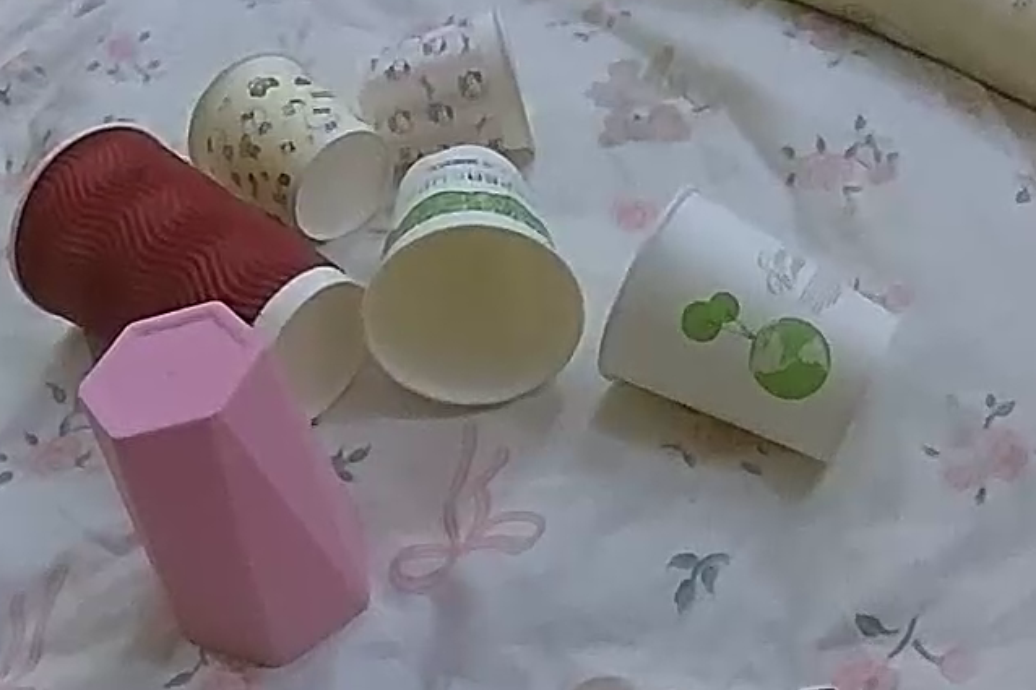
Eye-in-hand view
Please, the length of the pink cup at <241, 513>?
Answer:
About 0.110 meters
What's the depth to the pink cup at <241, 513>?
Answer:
About 0.263 meters
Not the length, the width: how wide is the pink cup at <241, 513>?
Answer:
About 0.056 meters
